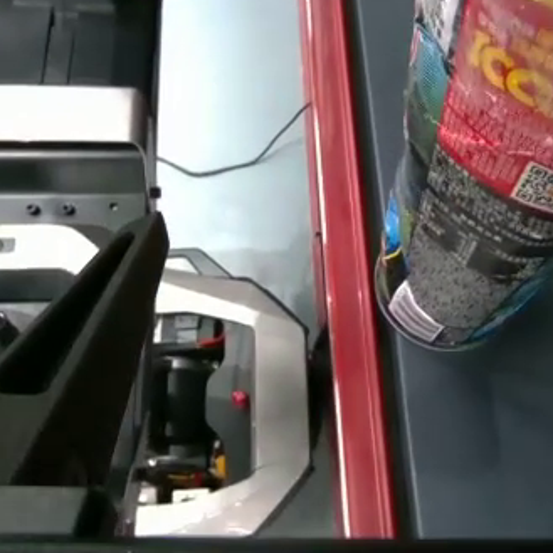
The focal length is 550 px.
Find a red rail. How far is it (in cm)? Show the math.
Position in the image: (337, 252)
Opposite edges: (323, 245), (367, 241)
Span in the image = √((367 − 323)² + (245 − 241)²) = 44 px
Actual span ≈ 2.5 cm
Depth = focal length × actual span / span in the image = 550 × 2.5 / 44 = 31.2 cm
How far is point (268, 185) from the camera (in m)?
1.295
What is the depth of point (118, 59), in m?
0.441
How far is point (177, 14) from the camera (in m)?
1.487
